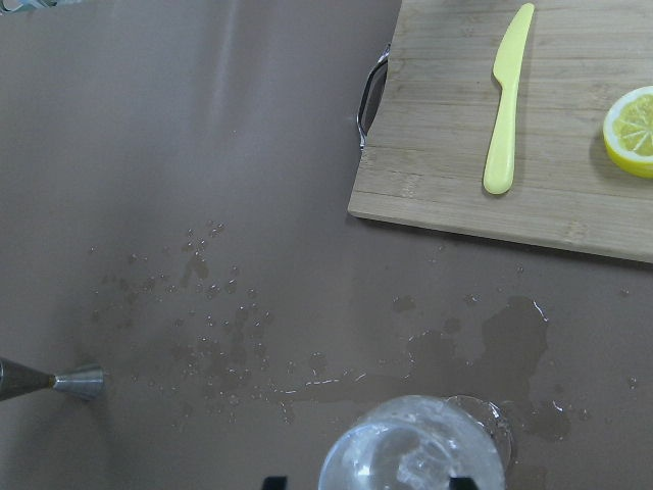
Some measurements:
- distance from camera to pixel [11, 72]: 77 centimeters.
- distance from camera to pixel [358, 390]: 40 centimeters.
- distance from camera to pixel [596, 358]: 34 centimeters.
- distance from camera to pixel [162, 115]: 59 centimeters.
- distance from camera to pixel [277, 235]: 47 centimeters.
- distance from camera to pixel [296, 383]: 42 centimeters.
